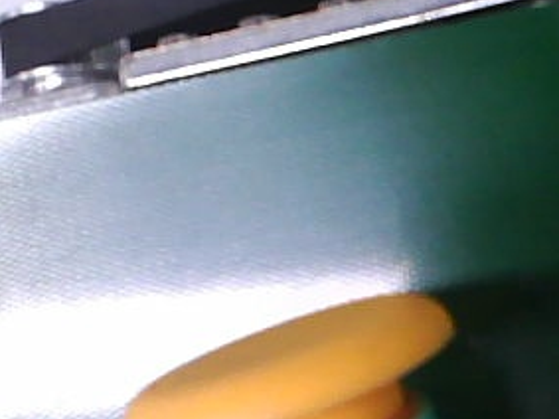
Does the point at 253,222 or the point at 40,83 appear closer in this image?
the point at 253,222

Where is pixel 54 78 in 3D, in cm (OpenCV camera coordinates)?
(-4.2, -2.5, 19.3)

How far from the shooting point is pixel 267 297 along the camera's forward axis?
0.508 feet

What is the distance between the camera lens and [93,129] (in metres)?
0.164

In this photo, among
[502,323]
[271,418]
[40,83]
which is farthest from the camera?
[40,83]

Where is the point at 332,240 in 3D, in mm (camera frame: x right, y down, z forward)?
(8, 5, 153)

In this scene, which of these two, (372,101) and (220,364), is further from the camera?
(372,101)

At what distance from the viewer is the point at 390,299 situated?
0.387ft

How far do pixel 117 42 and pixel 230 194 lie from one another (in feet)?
0.157

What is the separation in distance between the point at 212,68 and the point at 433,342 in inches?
2.77

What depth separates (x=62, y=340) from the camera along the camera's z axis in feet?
0.536

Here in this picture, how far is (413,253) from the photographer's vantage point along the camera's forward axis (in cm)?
14.9

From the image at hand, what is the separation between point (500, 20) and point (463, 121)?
1.6 cm

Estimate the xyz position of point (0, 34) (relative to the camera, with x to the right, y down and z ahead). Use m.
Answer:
(-0.054, -0.034, 0.201)

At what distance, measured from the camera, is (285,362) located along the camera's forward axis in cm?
9.9

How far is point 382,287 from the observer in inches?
5.92

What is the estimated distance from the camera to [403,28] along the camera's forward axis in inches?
6.01

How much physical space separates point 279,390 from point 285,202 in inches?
2.43

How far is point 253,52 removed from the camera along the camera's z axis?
158 millimetres

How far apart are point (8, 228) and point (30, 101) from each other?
0.021 m

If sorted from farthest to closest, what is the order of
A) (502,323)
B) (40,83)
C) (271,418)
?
(40,83) > (502,323) > (271,418)
